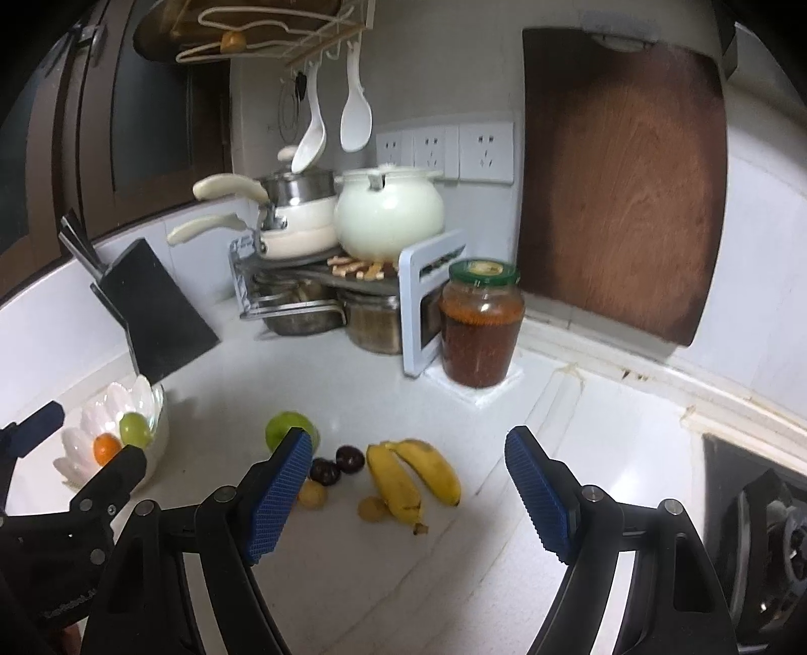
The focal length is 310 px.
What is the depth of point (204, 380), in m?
0.403
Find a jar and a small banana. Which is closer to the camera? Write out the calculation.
Jar: pixel (480, 303), depth ≈ 32.4 cm
Small banana: pixel (421, 456), depth ≈ 26.7 cm
Compare the depths: 26.7 < 32.4
Closer: small banana
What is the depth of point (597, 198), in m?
0.284
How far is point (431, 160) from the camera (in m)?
0.422
